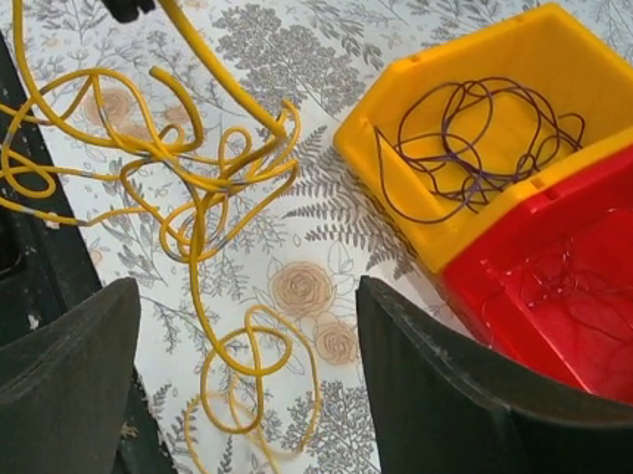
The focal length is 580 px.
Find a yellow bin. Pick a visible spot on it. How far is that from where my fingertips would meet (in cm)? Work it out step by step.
Where the fingertips would meet: pixel (246, 291), depth ≈ 14.9 cm
Yellow bin: pixel (540, 49), depth ≈ 41.2 cm
Forward = object depth − fingertip depth = 41.2 − 14.9 = 26.3 cm
Right of the fingertips ≈ 20.9 cm
Down from the fingertips ≈ -13.9 cm
Total distance = √(forward² + right² + down²) = √(26.3² + 20.9² + (-13.9)²) = 36.4 cm
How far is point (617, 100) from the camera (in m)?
0.380
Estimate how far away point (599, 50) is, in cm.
37.8
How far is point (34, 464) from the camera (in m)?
0.079
